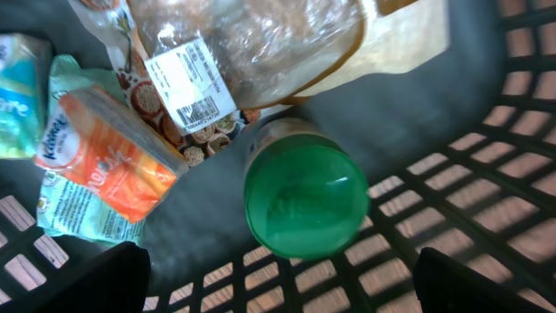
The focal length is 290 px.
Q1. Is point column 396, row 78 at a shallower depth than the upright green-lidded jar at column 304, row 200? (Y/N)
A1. N.

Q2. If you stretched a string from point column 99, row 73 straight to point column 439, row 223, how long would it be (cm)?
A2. Approx. 23.9 cm.

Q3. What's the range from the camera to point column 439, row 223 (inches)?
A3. Approx. 6.9 in.

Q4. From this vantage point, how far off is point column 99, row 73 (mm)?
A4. Approx. 196 mm.

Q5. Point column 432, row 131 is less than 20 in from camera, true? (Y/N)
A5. Y.

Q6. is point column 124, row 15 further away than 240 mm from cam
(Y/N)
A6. N.

